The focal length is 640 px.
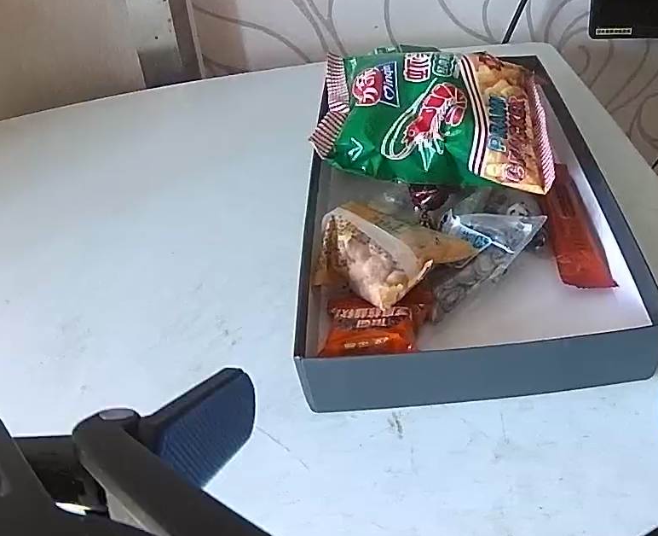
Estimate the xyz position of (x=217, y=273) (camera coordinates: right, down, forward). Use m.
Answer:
(-0.069, 0.004, 0.389)

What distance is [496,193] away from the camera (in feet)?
1.154

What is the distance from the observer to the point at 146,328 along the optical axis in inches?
14.27

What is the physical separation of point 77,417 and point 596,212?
32.1cm

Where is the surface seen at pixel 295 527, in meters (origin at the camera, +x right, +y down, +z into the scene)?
(-0.018, 0.111, 0.259)

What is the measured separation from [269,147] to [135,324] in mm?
192

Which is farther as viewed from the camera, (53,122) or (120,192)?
(53,122)

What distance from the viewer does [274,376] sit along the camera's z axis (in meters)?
0.323

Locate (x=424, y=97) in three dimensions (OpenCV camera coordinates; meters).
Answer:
(0.052, -0.095, 0.346)

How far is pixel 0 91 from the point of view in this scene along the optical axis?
2.291ft

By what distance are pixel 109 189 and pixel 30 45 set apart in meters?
0.321

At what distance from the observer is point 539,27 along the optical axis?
0.686 metres

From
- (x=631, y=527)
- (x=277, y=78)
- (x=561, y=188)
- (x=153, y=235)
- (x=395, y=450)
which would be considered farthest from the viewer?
(x=277, y=78)

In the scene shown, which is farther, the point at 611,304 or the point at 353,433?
the point at 611,304

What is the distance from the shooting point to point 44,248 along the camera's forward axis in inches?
17.28

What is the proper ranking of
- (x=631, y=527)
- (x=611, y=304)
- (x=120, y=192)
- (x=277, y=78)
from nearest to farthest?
(x=631, y=527)
(x=611, y=304)
(x=120, y=192)
(x=277, y=78)

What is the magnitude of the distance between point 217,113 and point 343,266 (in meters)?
0.280

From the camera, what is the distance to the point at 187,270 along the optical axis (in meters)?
0.396

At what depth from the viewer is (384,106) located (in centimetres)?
34.6

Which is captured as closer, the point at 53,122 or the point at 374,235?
the point at 374,235

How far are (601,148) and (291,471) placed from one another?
1.066 feet

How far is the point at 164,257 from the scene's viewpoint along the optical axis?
409 mm

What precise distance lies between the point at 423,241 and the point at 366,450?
10.9cm
